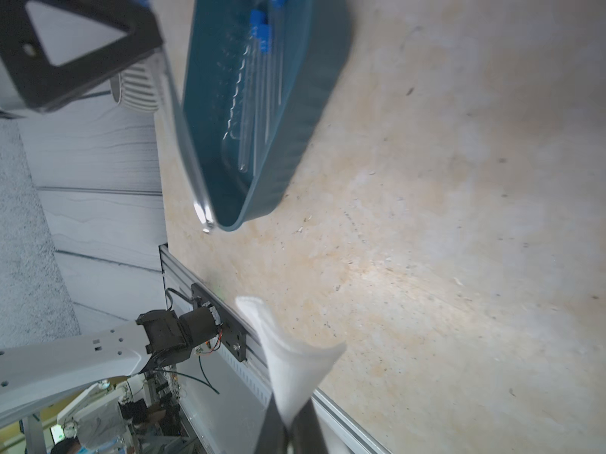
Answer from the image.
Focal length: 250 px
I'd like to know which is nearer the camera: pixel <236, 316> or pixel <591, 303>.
Pixel <591, 303>.
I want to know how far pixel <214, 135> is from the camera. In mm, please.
About 332 millimeters.
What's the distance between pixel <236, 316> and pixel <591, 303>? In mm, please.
About 422 millimeters.
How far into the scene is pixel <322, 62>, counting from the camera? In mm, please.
About 199 millimeters.
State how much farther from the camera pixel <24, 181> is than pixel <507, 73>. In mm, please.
About 301 millimeters.
